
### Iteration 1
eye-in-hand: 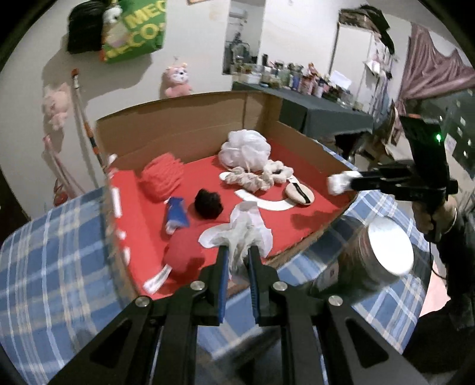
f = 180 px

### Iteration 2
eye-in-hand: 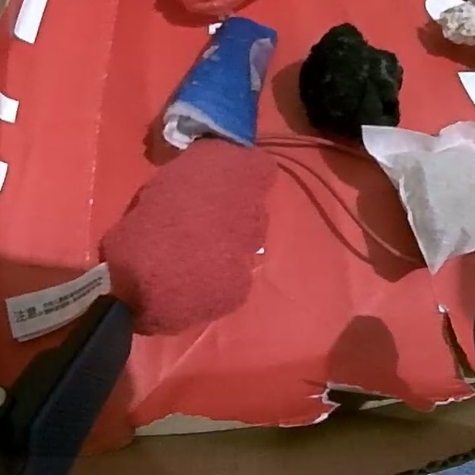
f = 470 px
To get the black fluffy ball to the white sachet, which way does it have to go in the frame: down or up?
down

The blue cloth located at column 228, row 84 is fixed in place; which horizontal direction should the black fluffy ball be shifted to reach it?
left

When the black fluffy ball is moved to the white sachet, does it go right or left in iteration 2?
right

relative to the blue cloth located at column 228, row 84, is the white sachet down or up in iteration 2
down

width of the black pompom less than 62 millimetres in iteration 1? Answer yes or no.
yes

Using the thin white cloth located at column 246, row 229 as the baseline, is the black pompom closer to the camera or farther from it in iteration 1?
farther

